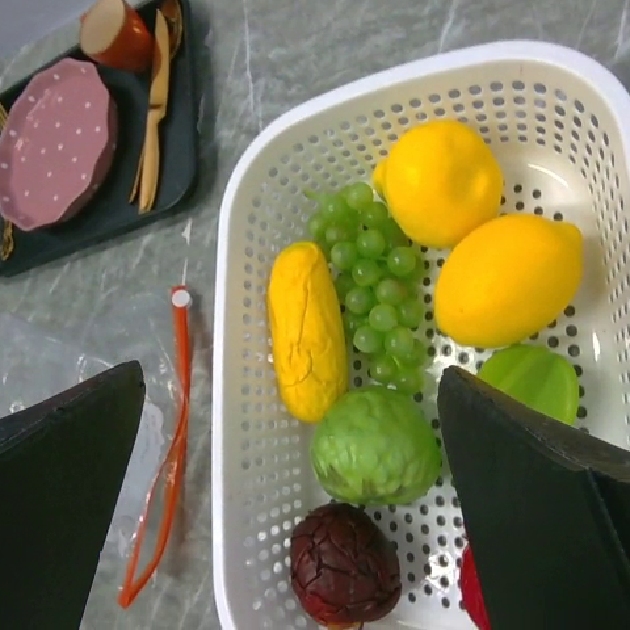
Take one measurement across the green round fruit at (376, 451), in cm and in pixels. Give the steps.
Actual size ≈ 6.6 cm
Endpoints: (376, 386), (376, 504)
Apparent size = 504 - 386 = 118 px
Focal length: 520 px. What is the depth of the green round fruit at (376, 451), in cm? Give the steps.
Distance = focal length · actual size / apparent size = 520 · 6.6 / 118 = 29.1 cm
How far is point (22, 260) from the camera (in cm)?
59.1
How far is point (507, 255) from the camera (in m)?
0.27
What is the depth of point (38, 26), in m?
0.65
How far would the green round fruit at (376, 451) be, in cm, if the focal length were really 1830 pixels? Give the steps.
Distance = focal length · actual size / apparent size = 1830 · 6.6 / 118 = 102.4 cm
